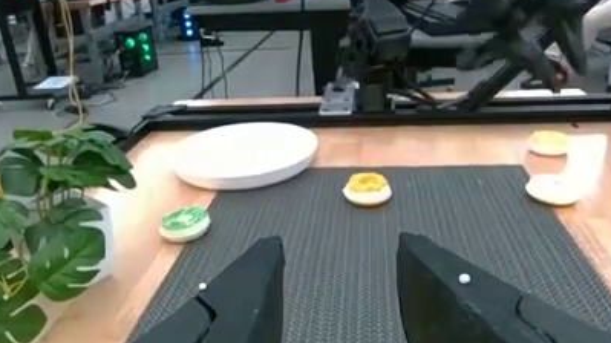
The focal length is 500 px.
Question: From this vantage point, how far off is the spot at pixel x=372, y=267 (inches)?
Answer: 16.9 inches

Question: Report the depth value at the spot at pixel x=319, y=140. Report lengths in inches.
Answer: 28.5 inches

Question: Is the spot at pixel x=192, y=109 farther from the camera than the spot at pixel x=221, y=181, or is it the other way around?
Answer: the spot at pixel x=192, y=109

